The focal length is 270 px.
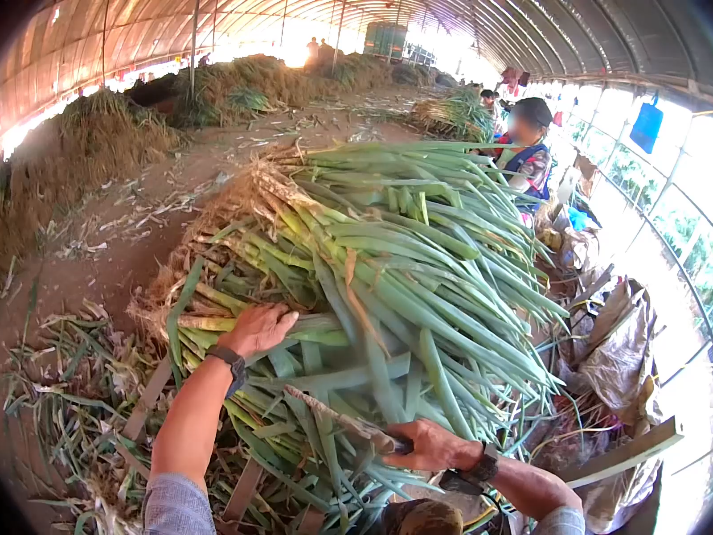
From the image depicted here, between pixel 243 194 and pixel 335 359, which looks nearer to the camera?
pixel 335 359

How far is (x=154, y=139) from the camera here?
188.0 cm

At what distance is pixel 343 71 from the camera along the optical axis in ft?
18.230

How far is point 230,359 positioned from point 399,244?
1.149 feet

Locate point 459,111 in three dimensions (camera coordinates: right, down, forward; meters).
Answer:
(1.420, -2.174, 3.170)

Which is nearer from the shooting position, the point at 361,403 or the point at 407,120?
the point at 361,403

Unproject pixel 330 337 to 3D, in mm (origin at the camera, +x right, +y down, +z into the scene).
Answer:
(-49, 128, 490)

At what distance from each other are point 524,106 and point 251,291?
4.519 ft

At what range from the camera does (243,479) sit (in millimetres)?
417

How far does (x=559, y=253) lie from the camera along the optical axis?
4.928ft

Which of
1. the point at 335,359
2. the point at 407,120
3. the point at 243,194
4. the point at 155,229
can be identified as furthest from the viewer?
the point at 407,120

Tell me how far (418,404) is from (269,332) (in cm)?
31.8

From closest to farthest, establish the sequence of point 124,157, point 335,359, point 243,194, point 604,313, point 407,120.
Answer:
point 335,359, point 243,194, point 604,313, point 124,157, point 407,120

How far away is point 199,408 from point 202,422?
0.060 ft

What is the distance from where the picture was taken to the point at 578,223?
154.6 cm

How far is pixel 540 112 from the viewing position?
3.003 ft

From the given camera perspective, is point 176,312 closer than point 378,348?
No

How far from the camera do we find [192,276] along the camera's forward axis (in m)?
0.615

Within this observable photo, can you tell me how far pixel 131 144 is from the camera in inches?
69.06

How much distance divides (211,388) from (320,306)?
0.317 meters

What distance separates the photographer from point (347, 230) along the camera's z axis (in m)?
0.541

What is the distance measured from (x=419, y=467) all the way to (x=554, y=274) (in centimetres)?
164.0

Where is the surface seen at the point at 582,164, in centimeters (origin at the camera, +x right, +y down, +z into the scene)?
(251.1, -117.4, 211.7)
